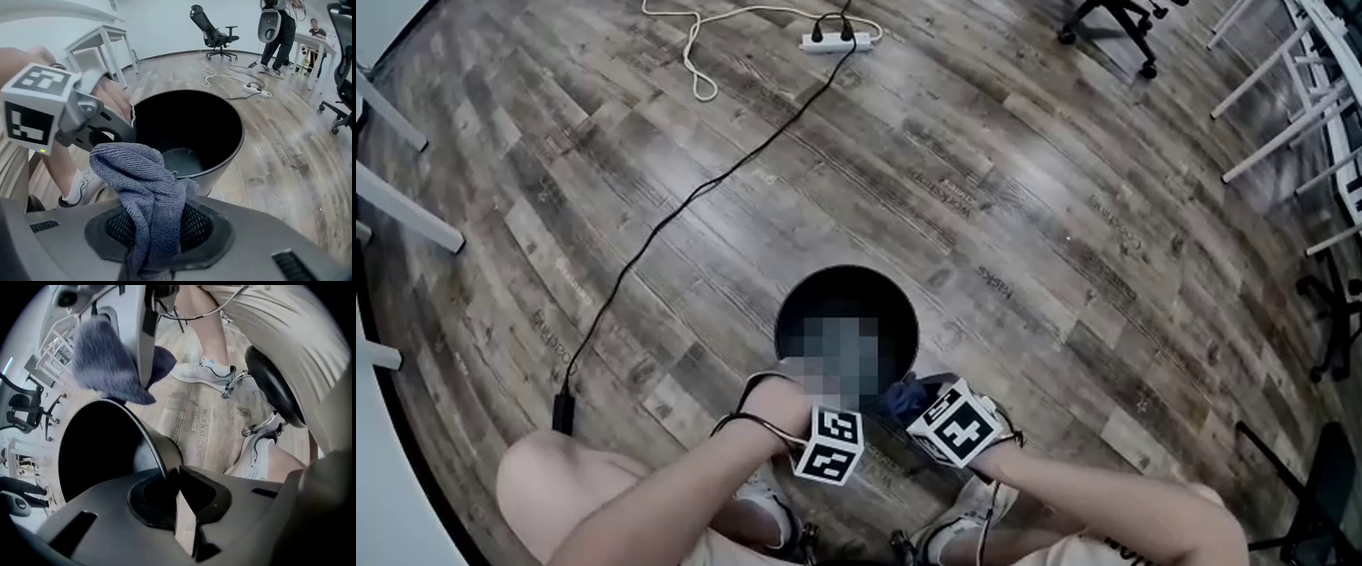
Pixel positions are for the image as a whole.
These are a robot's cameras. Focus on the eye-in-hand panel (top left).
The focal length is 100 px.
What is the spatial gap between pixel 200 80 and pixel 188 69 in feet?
1.812

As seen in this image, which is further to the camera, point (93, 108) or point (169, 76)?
point (169, 76)

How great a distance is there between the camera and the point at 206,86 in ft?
2.803

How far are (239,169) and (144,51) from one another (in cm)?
374.9

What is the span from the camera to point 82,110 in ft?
0.255

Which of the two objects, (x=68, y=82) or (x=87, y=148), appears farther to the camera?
(x=87, y=148)

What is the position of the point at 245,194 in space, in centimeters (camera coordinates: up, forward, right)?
(-17.3, 29.6, 23.2)

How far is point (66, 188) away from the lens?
7.78 inches

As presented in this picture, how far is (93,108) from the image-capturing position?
84 millimetres

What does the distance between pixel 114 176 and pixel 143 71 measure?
81.58 inches

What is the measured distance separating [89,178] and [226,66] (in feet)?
6.414

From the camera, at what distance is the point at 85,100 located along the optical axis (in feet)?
0.258

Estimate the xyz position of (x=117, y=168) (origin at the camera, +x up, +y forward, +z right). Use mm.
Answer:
(-22, 72, -45)

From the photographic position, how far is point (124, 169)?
72 millimetres

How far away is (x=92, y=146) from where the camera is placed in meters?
0.128

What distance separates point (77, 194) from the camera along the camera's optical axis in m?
0.217

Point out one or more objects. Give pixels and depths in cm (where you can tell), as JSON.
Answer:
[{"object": "person", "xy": [281, 11]}, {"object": "cloth", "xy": [147, 187], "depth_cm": 7.5}, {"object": "bin", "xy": [229, 148]}]

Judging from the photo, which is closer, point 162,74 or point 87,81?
point 87,81
